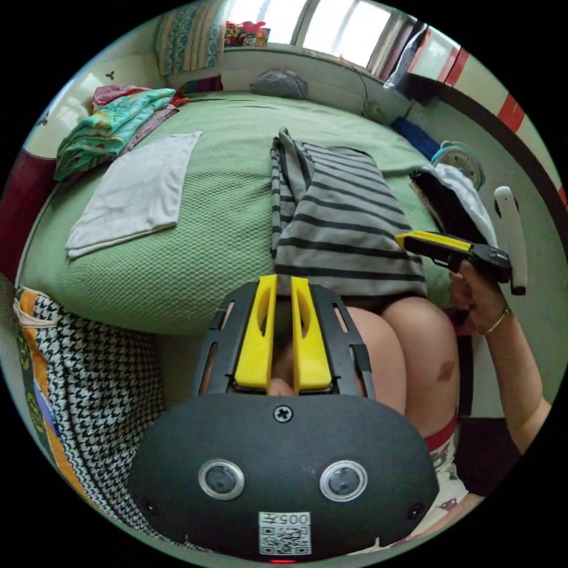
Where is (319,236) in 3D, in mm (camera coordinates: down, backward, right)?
(-79, -250, 51)

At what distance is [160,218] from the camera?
22.8 cm

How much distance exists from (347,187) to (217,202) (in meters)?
0.252

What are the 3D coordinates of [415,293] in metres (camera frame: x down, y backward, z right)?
(0.013, -0.260, 0.244)

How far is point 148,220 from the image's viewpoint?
0.737ft

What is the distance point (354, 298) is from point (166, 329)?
1.068ft

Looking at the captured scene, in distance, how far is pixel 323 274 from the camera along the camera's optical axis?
9.86 inches

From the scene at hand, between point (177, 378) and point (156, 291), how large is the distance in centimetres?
56.9

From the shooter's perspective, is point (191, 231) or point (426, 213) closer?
point (191, 231)

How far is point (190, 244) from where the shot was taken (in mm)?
231

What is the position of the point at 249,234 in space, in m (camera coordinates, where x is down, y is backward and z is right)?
(-0.085, -0.258, -0.061)

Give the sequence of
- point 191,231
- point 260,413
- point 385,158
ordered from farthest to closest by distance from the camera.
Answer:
point 385,158, point 191,231, point 260,413

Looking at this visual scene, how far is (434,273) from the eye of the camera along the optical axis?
29.0 cm

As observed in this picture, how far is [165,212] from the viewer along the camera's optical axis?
23.3 centimetres

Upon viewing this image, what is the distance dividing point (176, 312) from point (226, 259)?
116mm

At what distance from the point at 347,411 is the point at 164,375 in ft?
2.644

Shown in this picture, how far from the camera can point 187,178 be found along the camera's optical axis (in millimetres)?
260

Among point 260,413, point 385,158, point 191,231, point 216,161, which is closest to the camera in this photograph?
point 260,413

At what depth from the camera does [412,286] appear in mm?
257

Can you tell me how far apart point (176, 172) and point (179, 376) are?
2.353 feet

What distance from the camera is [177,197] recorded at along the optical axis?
24.4 centimetres

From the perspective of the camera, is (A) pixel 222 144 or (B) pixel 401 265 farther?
(A) pixel 222 144
